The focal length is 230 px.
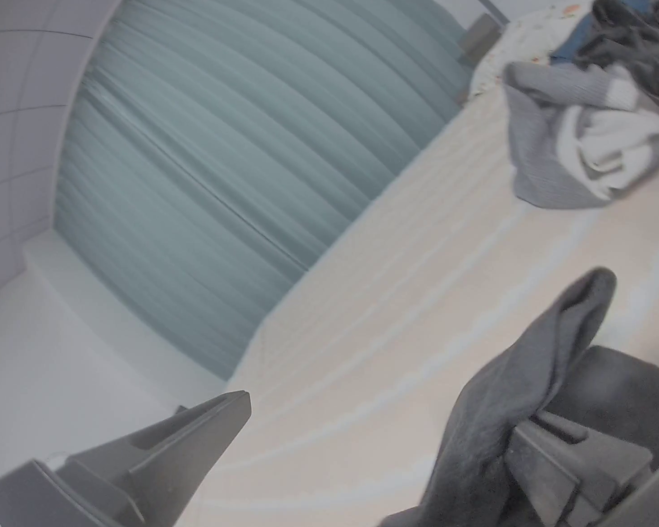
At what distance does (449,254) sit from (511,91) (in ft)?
0.649

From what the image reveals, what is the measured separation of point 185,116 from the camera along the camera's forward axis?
1.188 metres

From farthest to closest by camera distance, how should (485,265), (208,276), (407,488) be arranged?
(208,276) > (485,265) > (407,488)

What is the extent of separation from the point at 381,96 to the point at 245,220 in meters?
1.052

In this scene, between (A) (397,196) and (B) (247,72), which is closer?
(A) (397,196)

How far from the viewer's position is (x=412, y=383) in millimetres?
185

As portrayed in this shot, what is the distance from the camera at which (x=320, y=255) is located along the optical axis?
1468 mm

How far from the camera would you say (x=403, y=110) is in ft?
3.512

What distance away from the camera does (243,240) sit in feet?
4.866

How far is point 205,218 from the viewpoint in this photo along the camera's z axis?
144.9cm

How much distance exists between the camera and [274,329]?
2.923 ft

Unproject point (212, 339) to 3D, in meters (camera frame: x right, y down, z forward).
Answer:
(-1.054, 0.658, 1.919)

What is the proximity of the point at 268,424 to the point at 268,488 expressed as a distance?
13.8cm

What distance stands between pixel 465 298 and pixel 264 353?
2.287 ft

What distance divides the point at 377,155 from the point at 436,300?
3.767ft

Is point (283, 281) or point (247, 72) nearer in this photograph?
point (247, 72)

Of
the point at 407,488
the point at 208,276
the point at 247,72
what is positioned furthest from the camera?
the point at 208,276

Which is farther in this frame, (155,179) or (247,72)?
(155,179)

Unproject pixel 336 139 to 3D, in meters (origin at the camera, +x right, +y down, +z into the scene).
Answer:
(0.026, -0.667, 1.179)

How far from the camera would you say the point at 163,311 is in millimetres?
1868

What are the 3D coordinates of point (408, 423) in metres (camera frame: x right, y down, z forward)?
(0.062, 0.128, 0.156)

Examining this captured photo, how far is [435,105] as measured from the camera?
3.411 ft

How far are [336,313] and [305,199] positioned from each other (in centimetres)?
100.4
